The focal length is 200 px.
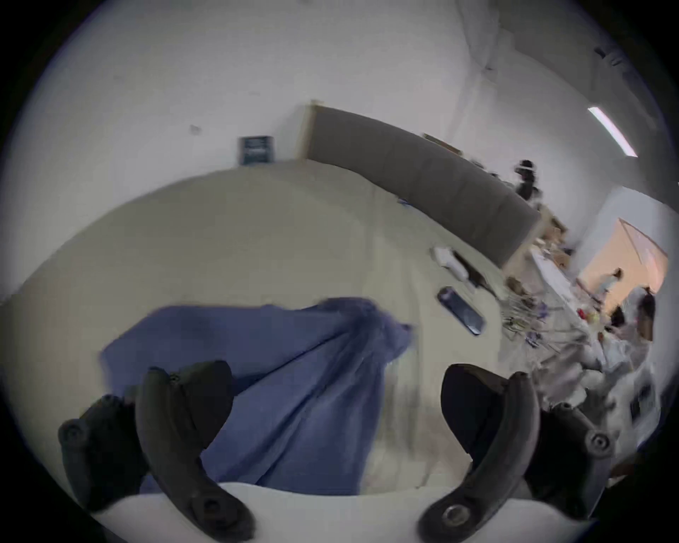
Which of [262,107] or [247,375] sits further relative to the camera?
[262,107]

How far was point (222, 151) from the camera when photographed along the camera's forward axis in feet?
2.221

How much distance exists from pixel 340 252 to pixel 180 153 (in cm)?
75.1

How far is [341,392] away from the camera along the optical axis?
0.245 m

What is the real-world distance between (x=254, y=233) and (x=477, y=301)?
64.5 centimetres

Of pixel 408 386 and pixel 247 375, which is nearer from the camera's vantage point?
pixel 247 375

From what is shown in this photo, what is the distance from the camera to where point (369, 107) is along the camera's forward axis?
1.213 metres

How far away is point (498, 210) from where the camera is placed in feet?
1.860

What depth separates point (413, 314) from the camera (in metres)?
0.407

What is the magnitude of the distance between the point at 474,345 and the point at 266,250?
53.6 centimetres

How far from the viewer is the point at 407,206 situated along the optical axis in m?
0.740

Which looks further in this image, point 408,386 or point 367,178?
point 367,178

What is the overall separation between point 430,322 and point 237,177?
80.9 centimetres

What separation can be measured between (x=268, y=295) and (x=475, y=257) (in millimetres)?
713

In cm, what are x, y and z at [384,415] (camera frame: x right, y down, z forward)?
(6.8, 21.7, 25.0)

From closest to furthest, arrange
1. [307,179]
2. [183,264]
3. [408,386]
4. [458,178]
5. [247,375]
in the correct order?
1. [247,375]
2. [408,386]
3. [183,264]
4. [458,178]
5. [307,179]

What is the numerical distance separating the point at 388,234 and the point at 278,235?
321 millimetres

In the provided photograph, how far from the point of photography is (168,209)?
0.442m

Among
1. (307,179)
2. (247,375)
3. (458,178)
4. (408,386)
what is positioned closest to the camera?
(247,375)

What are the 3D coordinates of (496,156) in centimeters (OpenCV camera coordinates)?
(351.3, -259.5, 308.8)

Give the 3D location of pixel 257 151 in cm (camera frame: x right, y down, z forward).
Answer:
(-40.7, -60.0, 82.6)

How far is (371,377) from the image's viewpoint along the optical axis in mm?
267

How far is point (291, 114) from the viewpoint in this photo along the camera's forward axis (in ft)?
2.677
